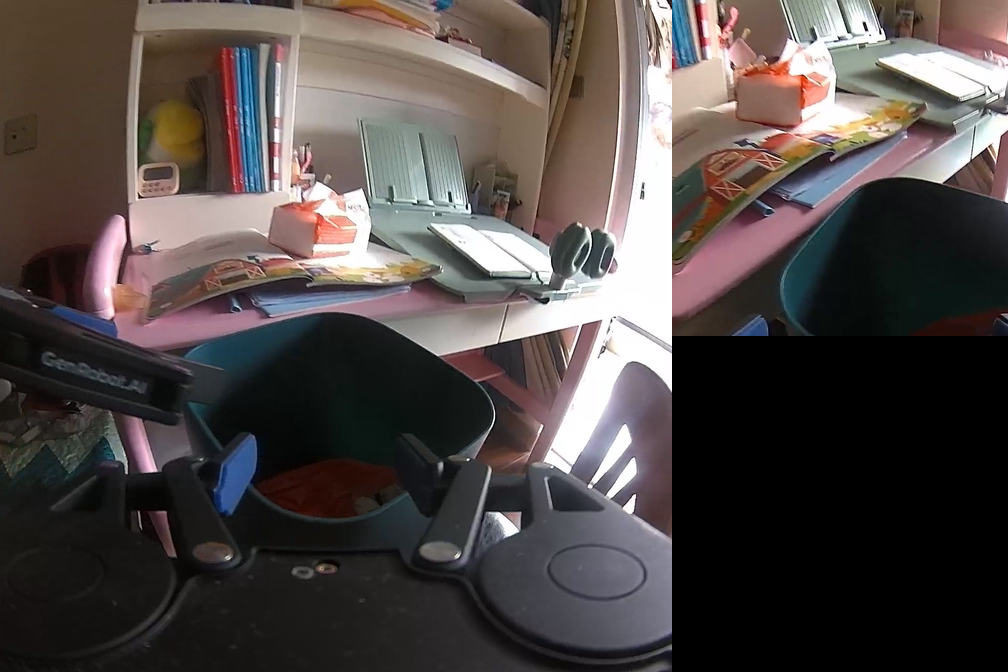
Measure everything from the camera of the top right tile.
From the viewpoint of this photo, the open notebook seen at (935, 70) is 64.6 cm away.
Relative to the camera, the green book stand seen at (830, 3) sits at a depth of 82.8 cm.
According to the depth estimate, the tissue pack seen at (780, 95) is 43.4 cm from the camera.
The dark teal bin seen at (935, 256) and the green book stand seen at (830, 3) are 66.7 cm apart.
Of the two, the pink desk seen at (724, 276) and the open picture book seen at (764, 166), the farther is the open picture book.
